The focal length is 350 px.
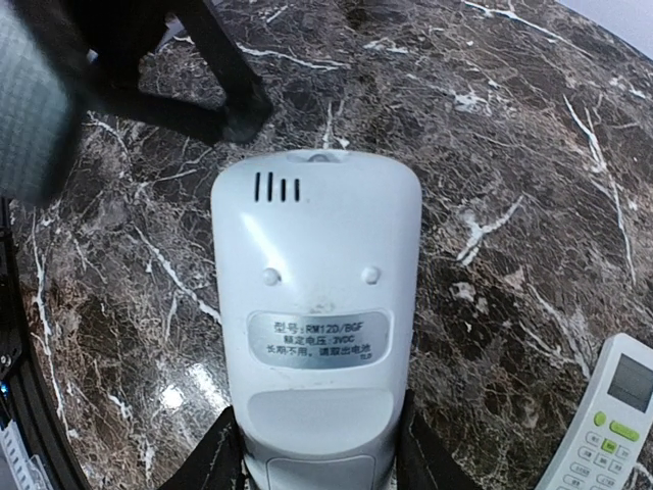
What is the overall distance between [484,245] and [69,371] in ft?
1.17

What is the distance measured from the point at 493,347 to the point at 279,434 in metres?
0.16

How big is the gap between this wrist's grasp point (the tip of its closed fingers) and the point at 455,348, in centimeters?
13.0

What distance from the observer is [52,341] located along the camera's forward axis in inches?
10.52

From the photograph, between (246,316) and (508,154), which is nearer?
(246,316)

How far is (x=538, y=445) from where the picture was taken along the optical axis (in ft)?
0.52

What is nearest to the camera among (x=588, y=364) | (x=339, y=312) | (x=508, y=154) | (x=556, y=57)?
(x=339, y=312)

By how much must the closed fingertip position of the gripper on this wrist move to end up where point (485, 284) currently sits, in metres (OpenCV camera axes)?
(0.106, -0.028, 0.108)

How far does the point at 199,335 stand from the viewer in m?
0.23

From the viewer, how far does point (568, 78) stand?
0.788ft

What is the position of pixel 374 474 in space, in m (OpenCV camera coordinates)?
(0.016, 0.061, 0.079)

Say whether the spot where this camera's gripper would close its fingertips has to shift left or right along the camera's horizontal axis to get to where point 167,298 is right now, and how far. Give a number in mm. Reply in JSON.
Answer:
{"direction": "left", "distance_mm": 116}

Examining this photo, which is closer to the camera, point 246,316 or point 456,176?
point 246,316

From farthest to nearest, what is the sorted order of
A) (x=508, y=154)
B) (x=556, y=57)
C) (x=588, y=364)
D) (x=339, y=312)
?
(x=556, y=57) → (x=508, y=154) → (x=588, y=364) → (x=339, y=312)

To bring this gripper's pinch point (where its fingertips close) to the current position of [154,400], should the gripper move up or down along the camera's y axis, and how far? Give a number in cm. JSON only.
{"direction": "down", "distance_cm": 6.3}

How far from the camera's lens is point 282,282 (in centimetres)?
6.5

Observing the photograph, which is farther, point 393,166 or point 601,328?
point 601,328

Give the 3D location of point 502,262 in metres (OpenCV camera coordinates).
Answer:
(0.120, 0.011, 0.204)

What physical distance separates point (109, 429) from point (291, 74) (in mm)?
357

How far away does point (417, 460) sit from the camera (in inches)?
2.81

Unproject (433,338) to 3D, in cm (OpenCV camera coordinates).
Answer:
(7.0, 5.6, 19.8)

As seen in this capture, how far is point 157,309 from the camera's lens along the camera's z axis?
9.86 inches

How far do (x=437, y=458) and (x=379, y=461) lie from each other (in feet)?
0.05

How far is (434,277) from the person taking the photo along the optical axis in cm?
21.2

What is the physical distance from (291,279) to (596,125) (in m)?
0.31

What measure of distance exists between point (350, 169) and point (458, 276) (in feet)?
0.55

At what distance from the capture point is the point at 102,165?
1.100 feet
